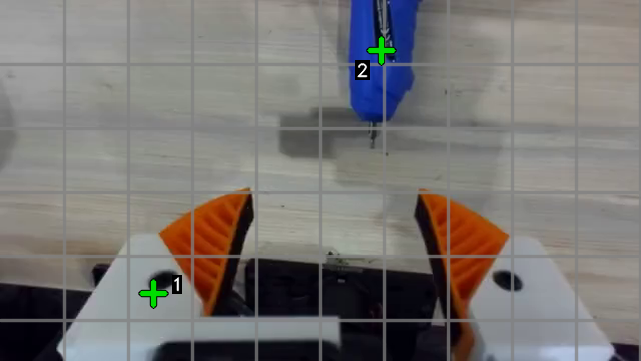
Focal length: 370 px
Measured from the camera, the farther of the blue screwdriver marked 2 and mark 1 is the blue screwdriver marked 2.
